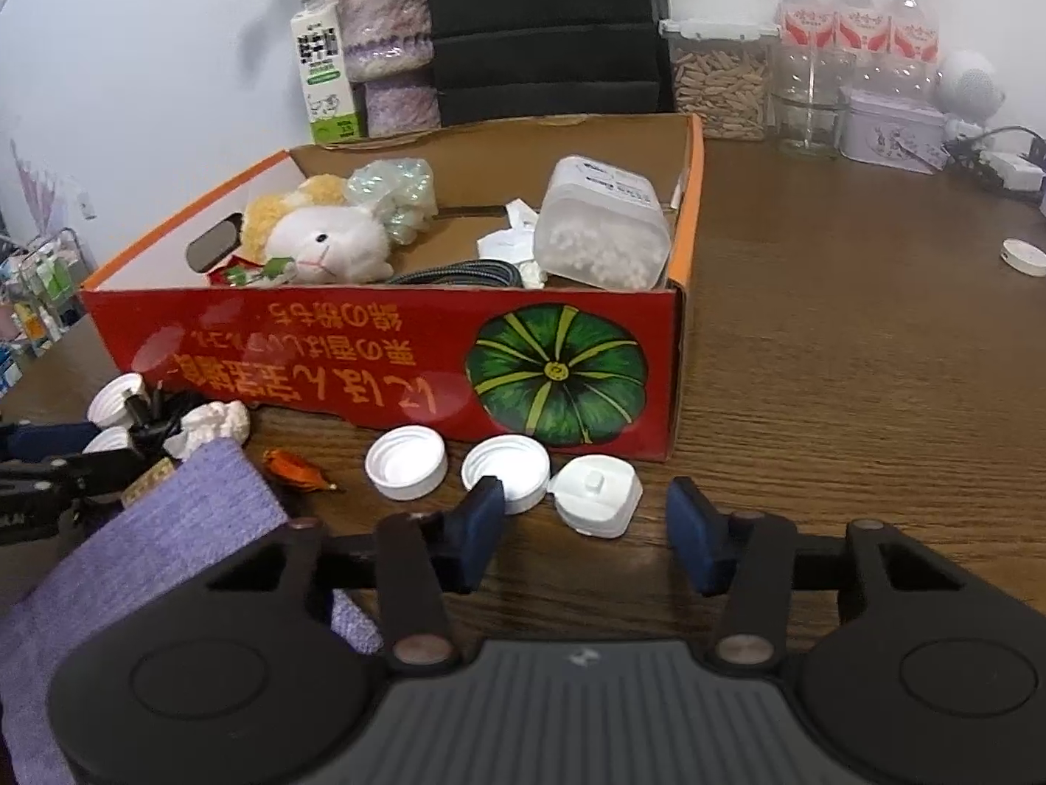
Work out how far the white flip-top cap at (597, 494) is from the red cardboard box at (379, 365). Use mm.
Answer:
Straight line: 88 millimeters.
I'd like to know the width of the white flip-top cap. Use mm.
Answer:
That'd be about 29 millimeters.
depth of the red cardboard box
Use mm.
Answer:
Looks like 185 millimeters.
